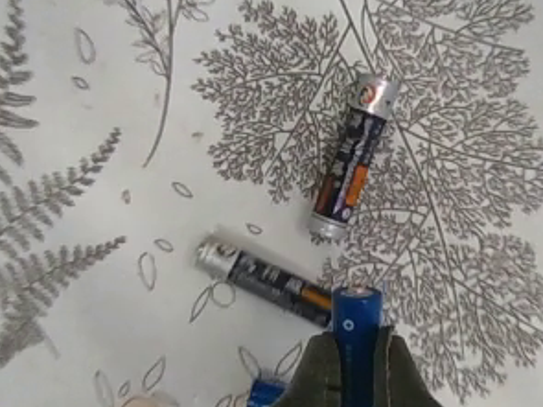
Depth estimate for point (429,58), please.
18.7 cm
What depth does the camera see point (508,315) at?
18.9 cm
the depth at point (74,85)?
19.6 cm
